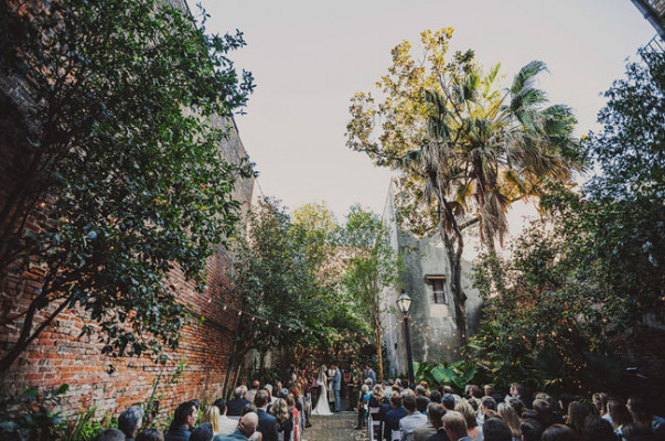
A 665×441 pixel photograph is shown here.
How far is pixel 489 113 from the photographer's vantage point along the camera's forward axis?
12133 millimetres

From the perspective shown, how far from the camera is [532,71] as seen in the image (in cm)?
1136

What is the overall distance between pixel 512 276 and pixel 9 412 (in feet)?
35.6

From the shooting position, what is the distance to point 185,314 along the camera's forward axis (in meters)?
4.18

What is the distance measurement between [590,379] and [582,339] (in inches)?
53.1

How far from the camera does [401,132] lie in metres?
12.9

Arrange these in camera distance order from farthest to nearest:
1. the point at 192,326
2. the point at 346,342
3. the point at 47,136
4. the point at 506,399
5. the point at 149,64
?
the point at 346,342, the point at 192,326, the point at 506,399, the point at 149,64, the point at 47,136

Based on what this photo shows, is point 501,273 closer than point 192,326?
No

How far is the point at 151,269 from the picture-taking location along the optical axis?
363 cm

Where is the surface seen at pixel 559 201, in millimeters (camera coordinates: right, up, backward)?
(4313, 366, -6383)

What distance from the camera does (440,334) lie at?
15.9 m

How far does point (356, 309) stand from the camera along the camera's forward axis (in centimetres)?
1778

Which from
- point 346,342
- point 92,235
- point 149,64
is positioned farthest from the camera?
point 346,342

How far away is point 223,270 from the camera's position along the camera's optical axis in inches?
430

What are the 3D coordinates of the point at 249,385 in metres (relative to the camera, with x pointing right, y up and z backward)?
(-3.20, -6.37, -12.99)

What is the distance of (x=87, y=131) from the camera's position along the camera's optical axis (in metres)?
3.11

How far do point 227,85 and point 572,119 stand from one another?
37.7 feet

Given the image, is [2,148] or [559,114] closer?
[2,148]

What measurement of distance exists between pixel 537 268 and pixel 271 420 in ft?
22.9

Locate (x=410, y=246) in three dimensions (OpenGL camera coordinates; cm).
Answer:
(410, -136, -1759)

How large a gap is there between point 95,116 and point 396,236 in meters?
16.6

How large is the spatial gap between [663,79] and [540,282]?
506 centimetres
